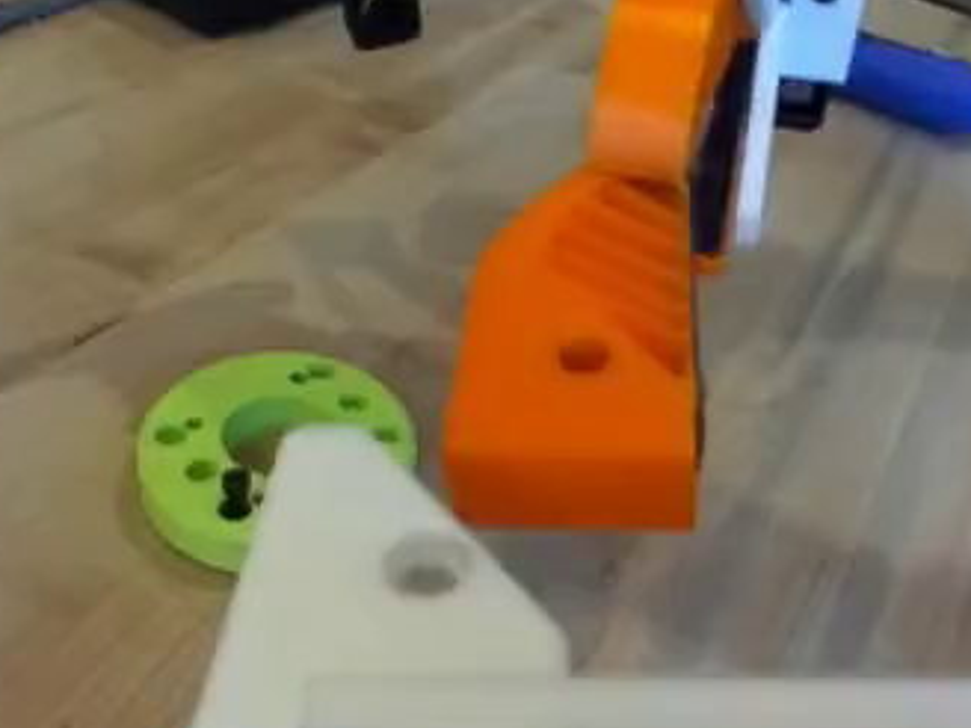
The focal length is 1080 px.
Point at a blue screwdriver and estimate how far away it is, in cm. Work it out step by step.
Location: (925, 81)
Edge pixels: (909, 123), (935, 54)
Apparent size = sqrt((935 - 909)^2 + (123 - 54)^2) = 74 px
Physical size: about 4.6 cm
Depth = focal length * physical size / apparent size = 1080 * 4.6 / 74 = 67.1 cm
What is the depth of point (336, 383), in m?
0.378
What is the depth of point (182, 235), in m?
0.464
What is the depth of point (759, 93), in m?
0.268
